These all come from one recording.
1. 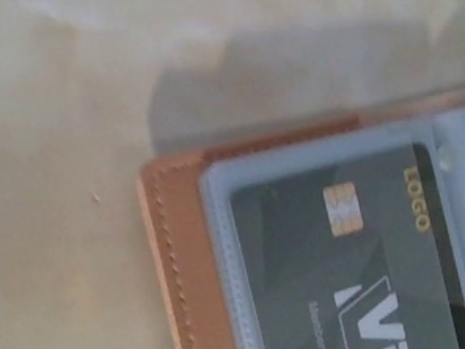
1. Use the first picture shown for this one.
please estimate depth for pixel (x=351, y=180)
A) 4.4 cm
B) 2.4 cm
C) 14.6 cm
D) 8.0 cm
C
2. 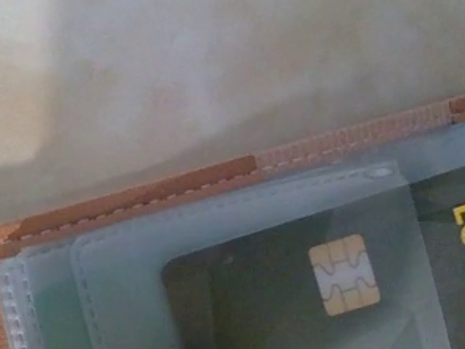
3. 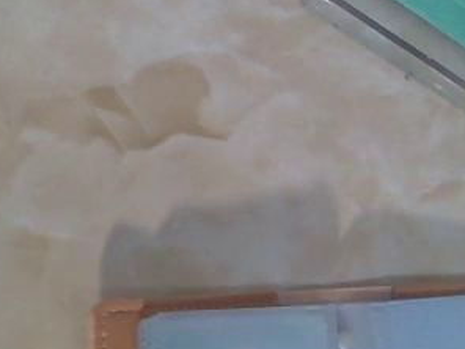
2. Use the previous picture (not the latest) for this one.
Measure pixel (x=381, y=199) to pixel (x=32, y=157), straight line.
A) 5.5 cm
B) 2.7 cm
A
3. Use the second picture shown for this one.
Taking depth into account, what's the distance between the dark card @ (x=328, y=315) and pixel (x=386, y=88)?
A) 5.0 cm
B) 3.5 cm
A
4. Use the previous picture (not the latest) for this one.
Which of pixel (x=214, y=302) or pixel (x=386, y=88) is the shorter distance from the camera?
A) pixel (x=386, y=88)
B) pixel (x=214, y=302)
B
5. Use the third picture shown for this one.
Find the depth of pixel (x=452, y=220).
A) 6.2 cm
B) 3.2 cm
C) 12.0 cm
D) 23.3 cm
D
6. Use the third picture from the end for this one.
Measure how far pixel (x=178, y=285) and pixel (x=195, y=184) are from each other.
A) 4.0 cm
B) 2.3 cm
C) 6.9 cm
B
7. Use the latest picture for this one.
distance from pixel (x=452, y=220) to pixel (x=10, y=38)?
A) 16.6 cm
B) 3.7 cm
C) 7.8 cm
A
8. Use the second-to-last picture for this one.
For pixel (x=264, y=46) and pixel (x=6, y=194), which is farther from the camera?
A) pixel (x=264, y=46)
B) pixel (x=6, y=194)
A
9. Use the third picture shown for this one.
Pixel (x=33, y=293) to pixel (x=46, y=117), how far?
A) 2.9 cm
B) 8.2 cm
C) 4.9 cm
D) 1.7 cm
C
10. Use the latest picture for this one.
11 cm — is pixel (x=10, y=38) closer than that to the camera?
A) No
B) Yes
A
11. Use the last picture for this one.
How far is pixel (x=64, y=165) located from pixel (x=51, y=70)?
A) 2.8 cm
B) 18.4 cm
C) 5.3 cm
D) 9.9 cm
A
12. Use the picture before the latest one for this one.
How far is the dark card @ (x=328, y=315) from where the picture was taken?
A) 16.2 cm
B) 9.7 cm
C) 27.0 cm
B
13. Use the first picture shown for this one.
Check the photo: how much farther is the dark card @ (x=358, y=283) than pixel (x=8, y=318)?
2.0 cm
